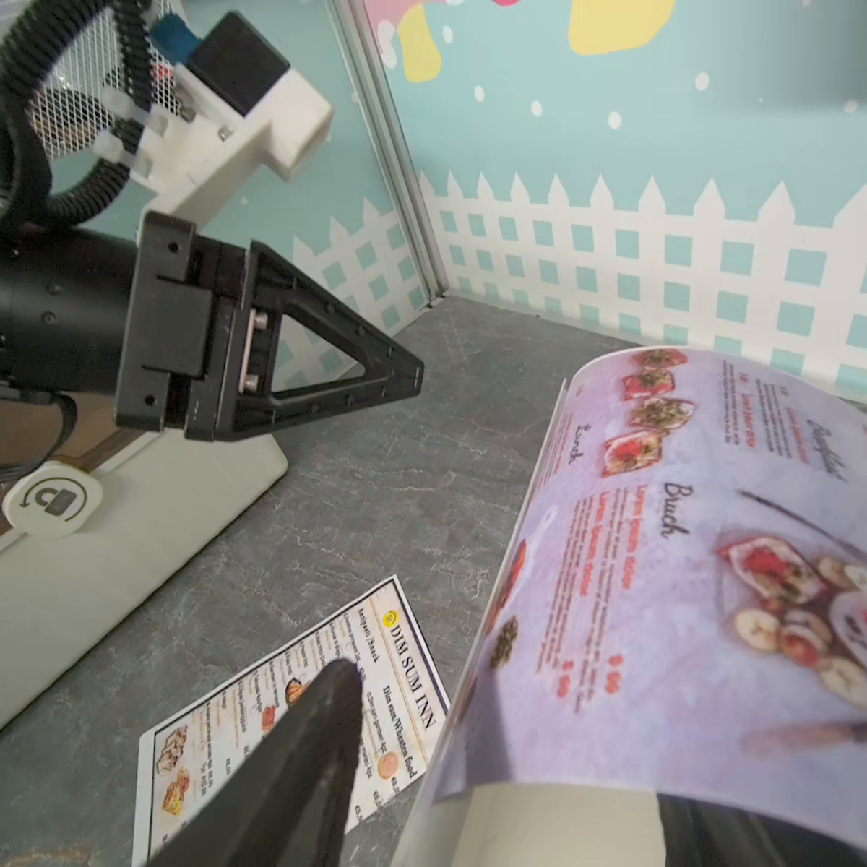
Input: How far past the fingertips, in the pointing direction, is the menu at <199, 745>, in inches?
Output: 5.9 in
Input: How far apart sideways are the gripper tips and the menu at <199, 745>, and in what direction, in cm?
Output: left: 21.9 cm
